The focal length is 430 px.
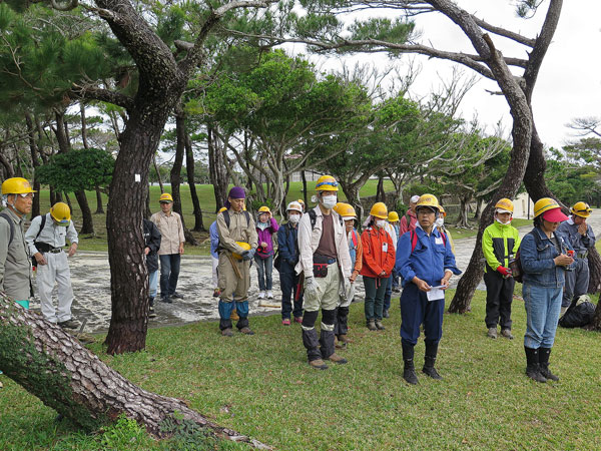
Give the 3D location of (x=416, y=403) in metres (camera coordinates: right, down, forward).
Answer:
(1.07, 1.65, 3.98)

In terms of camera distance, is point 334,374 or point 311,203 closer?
point 334,374

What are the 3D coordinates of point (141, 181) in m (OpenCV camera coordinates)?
(-1.82, -0.50, 4.91)

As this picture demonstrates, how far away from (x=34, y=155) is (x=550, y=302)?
972 inches

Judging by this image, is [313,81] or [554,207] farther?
[313,81]

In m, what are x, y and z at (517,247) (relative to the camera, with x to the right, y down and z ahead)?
(3.09, 0.31, 6.12)

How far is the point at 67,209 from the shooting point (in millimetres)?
5648

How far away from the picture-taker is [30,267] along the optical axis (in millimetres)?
4594

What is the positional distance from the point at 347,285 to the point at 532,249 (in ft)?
6.59

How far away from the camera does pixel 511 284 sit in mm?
6125

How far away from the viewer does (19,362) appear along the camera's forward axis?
7.57ft

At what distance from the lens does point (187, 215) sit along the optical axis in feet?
112

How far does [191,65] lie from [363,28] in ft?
21.4

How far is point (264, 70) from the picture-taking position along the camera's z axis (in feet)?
47.6

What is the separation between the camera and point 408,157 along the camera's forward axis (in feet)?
79.0

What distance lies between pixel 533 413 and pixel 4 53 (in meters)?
6.87

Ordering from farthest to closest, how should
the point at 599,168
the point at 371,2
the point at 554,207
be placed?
the point at 599,168, the point at 371,2, the point at 554,207

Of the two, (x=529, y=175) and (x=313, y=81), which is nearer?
(x=529, y=175)

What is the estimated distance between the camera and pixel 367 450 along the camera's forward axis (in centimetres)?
315

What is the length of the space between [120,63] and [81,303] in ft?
14.2

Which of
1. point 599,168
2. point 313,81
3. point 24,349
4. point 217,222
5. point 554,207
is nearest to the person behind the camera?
point 24,349

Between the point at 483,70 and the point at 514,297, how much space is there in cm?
488

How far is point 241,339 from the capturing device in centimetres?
576
